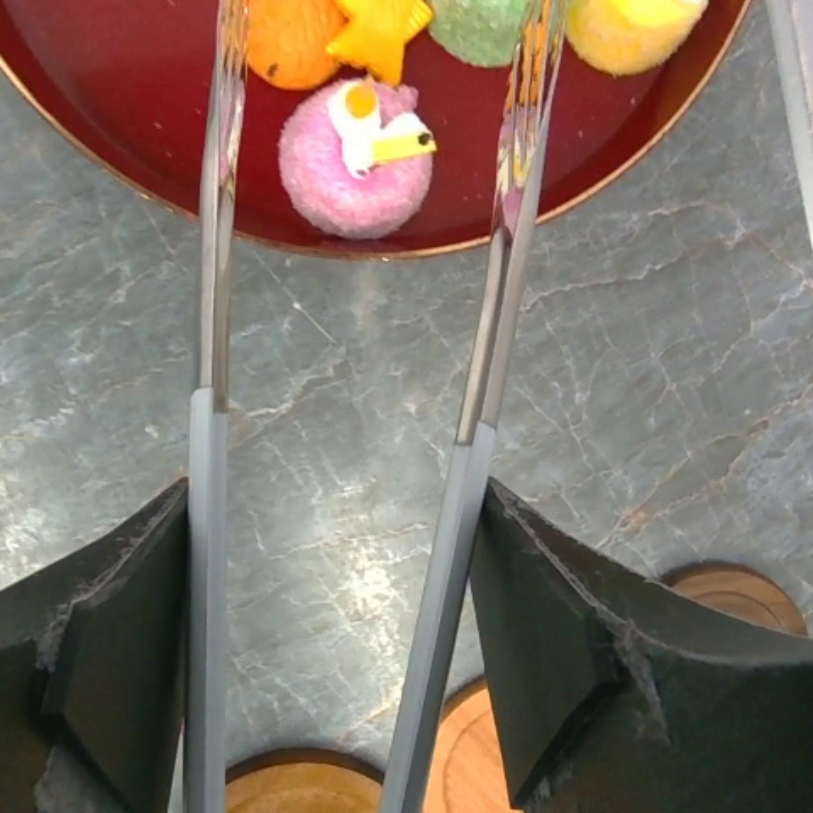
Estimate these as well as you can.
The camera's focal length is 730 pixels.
Q: Going by the photo, to move the red tray seen at (107, 60) to where the pink donut seen at (351, 207) is, would you go right or left?
A: Right.
Q: To put the red tray seen at (107, 60) at the pink donut seen at (351, 207), which way in the frame must it move? Answer with up or down.
A: Down.
